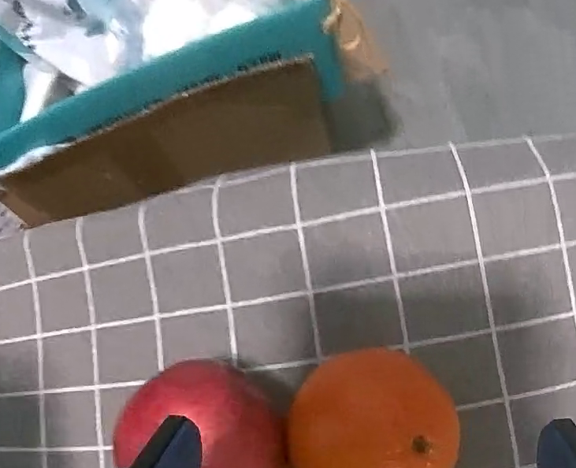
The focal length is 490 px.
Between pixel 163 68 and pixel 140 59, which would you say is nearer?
pixel 163 68

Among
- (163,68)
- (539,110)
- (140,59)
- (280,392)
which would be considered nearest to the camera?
(280,392)

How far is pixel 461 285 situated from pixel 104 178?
0.380 m

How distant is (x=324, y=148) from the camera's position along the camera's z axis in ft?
1.827

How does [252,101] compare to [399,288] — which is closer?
[399,288]

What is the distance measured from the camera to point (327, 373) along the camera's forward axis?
6.59 inches

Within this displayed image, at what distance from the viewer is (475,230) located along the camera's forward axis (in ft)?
0.693

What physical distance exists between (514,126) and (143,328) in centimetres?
66.2

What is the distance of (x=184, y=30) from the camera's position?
1.323 feet

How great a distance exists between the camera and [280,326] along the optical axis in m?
0.227

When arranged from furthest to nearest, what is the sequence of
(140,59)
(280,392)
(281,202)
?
1. (140,59)
2. (281,202)
3. (280,392)

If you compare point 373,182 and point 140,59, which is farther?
point 140,59

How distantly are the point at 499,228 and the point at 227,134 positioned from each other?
1.038 ft

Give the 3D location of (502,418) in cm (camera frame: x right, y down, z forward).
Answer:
(9.2, 8.0, 18.6)

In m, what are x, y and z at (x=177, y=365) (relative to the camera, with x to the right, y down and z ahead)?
(-0.043, 0.049, 0.179)

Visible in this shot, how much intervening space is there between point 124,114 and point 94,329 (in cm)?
22.8

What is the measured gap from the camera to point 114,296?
249 millimetres

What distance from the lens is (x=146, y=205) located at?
9.89 inches

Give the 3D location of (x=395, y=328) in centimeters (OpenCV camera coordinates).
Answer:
(4.9, 4.3, 21.5)

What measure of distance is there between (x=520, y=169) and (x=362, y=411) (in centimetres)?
13.9

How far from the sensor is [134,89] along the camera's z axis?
391 millimetres

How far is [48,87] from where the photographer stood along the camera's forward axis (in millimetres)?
459

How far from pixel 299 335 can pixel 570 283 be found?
0.426 ft
